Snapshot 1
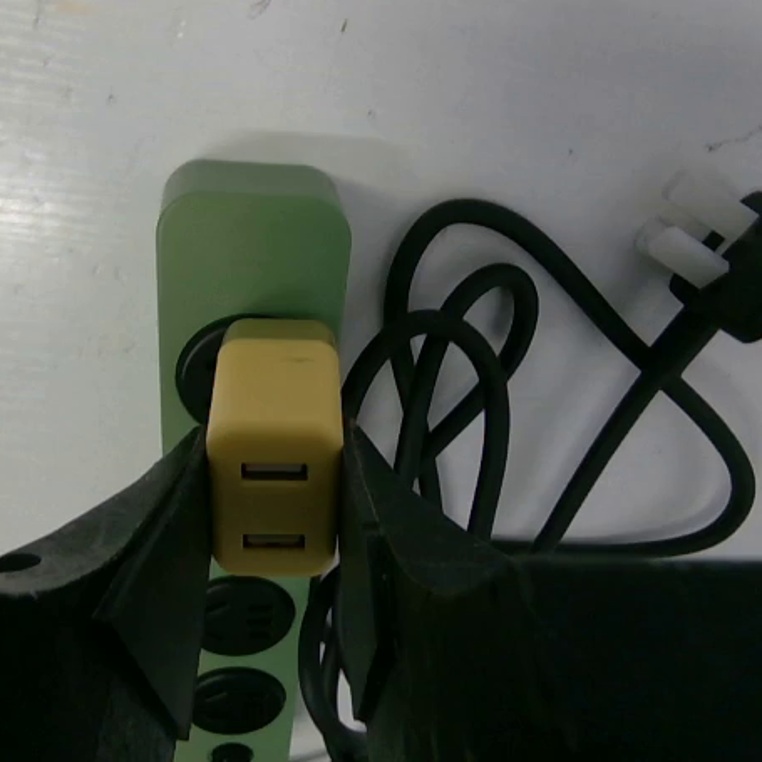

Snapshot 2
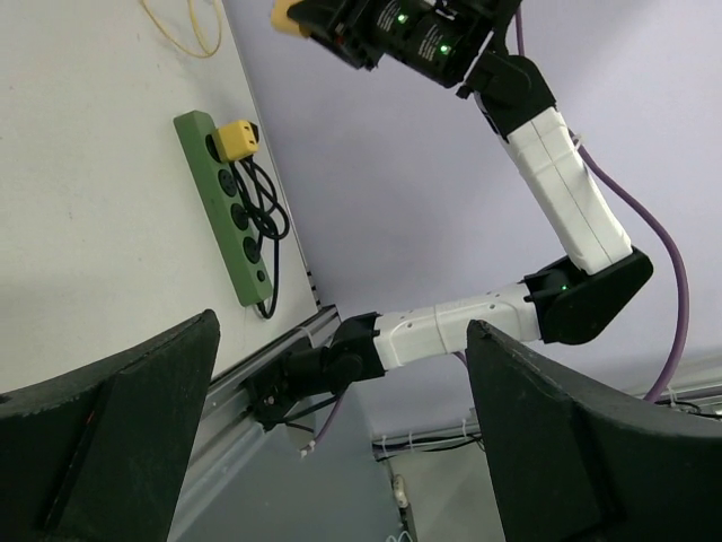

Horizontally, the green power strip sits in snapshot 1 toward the left.
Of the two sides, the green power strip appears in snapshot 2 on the left.
